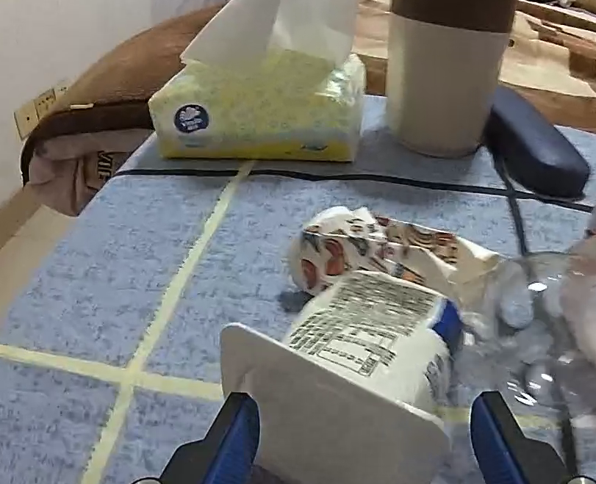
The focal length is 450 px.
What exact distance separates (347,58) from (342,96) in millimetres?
39

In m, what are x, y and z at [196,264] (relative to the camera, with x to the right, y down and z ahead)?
(-0.050, 0.010, 0.219)

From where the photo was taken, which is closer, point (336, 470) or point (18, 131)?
point (336, 470)

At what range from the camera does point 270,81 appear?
266mm

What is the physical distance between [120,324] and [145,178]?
0.128 metres

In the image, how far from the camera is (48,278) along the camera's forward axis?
0.215 metres

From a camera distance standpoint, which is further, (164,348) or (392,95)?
(392,95)

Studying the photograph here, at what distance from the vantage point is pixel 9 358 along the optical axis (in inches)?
6.83

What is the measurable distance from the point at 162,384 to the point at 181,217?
0.110m

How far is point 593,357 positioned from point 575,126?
0.435 metres

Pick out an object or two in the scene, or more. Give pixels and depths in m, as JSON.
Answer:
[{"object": "table cloth", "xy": [29, 453], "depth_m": 0.138}, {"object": "tissue box", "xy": [261, 116], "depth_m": 0.274}, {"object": "crumpled wrapper", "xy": [373, 246], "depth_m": 0.178}, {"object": "case", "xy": [533, 150], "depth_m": 0.265}, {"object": "bin", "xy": [445, 54], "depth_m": 0.256}, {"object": "overturned yogurt cup", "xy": [365, 357], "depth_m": 0.116}]

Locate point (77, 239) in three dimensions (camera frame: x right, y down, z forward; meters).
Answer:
(-0.129, -0.004, 0.241)

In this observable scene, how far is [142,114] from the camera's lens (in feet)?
1.677

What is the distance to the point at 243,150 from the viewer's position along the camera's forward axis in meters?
0.291

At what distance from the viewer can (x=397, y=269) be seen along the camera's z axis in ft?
0.564

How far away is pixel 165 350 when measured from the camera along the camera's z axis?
17.7 centimetres

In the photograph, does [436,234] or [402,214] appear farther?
[402,214]

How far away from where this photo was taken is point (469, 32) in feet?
0.796
